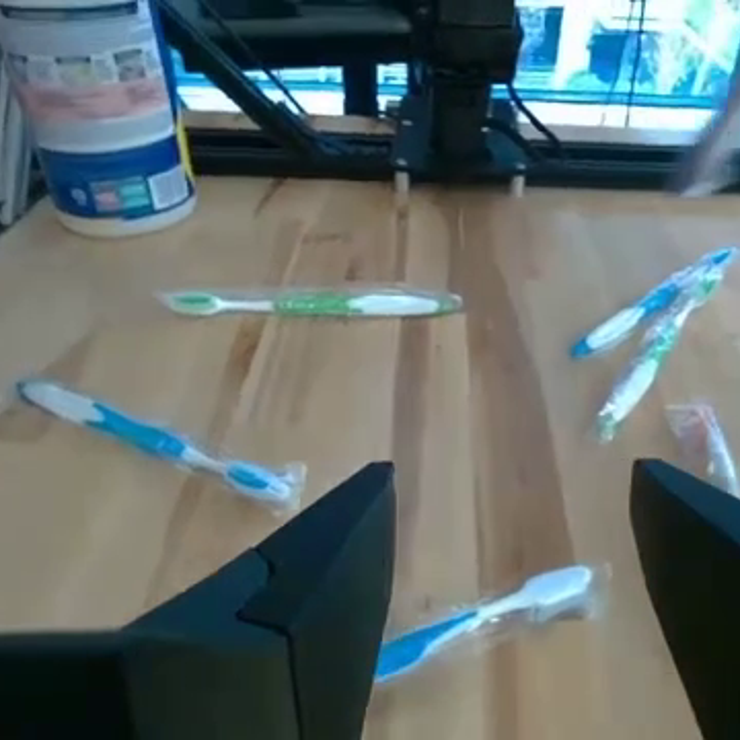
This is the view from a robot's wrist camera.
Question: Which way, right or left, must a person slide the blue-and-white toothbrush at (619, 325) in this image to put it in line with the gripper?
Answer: left

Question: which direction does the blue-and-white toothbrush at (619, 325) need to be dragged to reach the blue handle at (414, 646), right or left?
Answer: left

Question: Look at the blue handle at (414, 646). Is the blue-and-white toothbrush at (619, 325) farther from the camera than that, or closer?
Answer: farther

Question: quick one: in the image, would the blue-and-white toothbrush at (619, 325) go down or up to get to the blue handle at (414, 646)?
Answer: down

